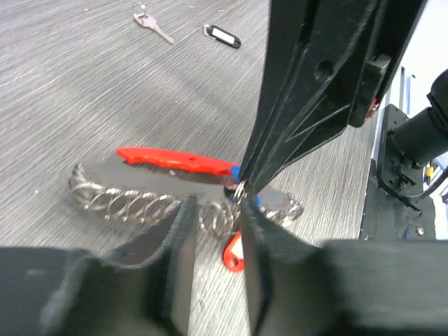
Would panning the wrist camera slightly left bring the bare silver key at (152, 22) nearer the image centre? yes
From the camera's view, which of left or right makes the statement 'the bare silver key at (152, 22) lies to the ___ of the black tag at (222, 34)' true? left
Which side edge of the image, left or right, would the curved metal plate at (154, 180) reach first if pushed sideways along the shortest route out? left
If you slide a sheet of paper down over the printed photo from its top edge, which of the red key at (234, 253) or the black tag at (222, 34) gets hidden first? the black tag
